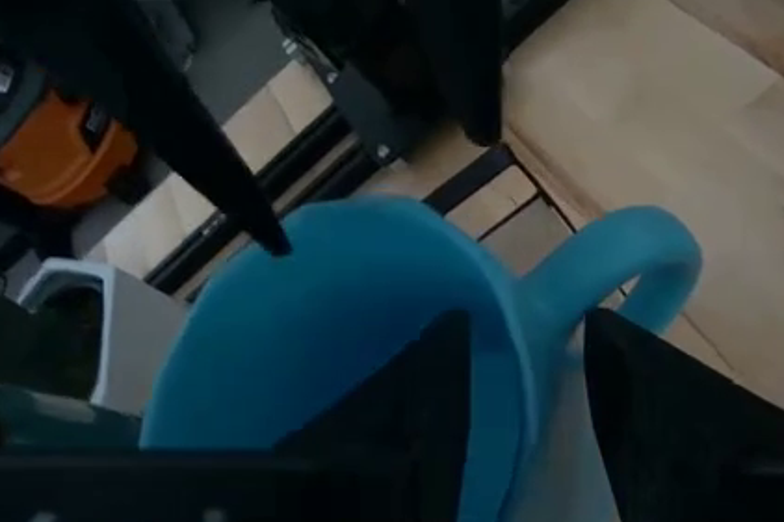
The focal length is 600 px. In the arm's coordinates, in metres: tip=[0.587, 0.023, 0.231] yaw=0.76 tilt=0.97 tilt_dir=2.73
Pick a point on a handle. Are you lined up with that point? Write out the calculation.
Handle: at (647, 257)
Going straight down, the gripper lands at: (538, 338)
Error right in the image ≈ 0.020 m
Error up in the image ≈ 0.015 m
Image right, in the arm's axes = (cos(yaw), sin(yaw)) = (cos(0.76), sin(0.76)) = (0.725, 0.689)
Image up, in the arm's axes = (-sin(yaw), cos(yaw)) = (-0.689, 0.725)
Move = error right · image right + error up · image up = 0.020 · (0.725, 0.689) + 0.015 · (-0.689, 0.725) = (0.004, 0.025) m
New position = tip + move = (0.587, 0.023) + (0.004, 0.025) = (0.591, 0.048) m
Distance to move = √(0.004² + 0.025²) = 0.025 m
Lined up (within 0.02 m)? 0.025 ≥ 0.02, so no
